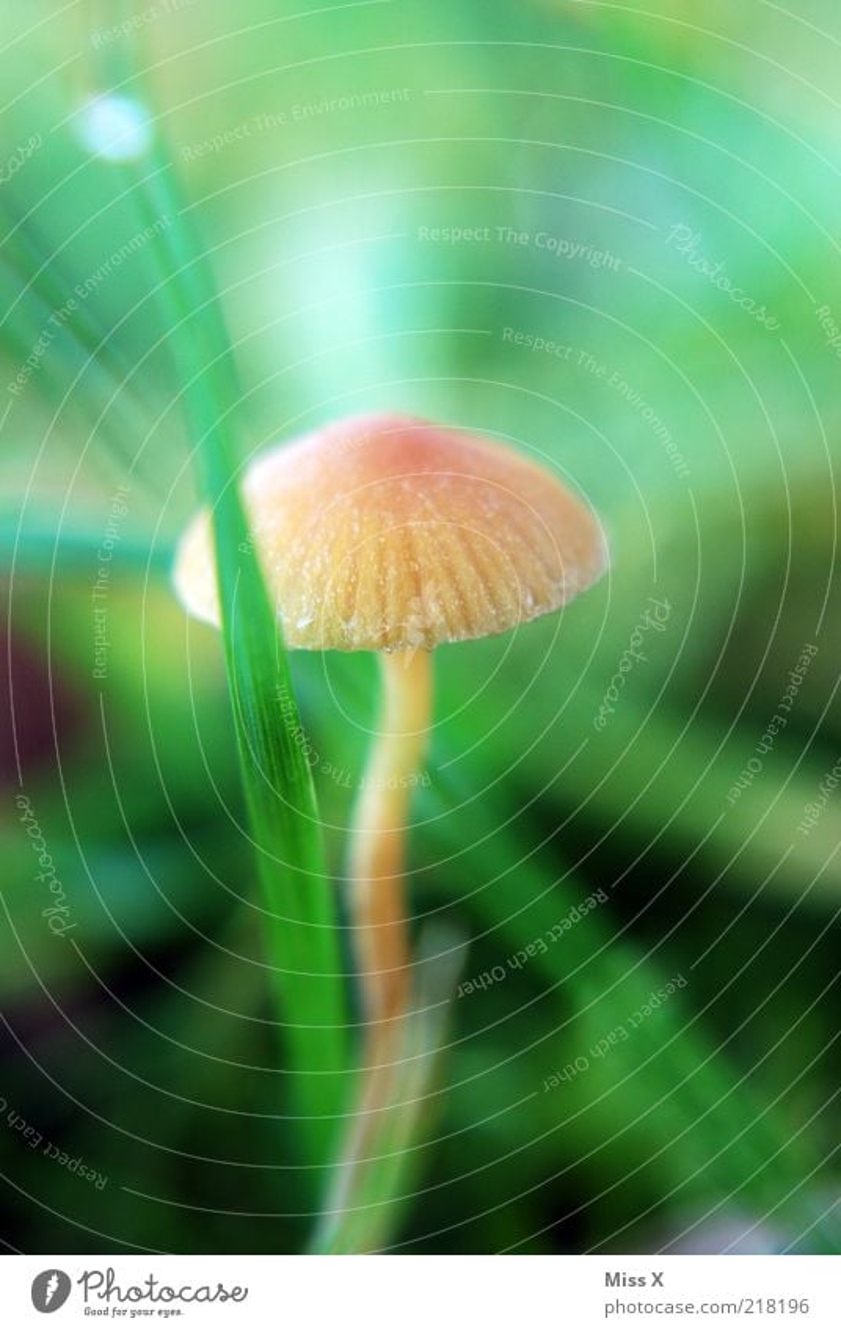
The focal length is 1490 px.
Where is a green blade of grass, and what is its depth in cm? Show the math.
Pixel: (253, 687)
Edges: (159, 146), (324, 1158)
Size in pixels = √((324 − 159)² + (1158 − 146)²) = 1025 px
Physical size ≈ 3.9 cm
Depth = focal length × physical size ÷ size in pixels = 1490 × 3.9 ÷ 1025 = 5.7 cm
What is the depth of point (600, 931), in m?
0.060
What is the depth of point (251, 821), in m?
0.057
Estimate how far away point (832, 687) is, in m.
0.061
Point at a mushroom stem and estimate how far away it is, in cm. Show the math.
Pixel: (388, 833)
Edges: (372, 1022), (404, 655)
Size in pixels = √((404 − 372)² + (1022 − 655)²) = 368 px
Physical size ≈ 1.4 cm
Depth = focal length × physical size ÷ size in pixels = 1490 × 1.4 ÷ 368 = 5.7 cm
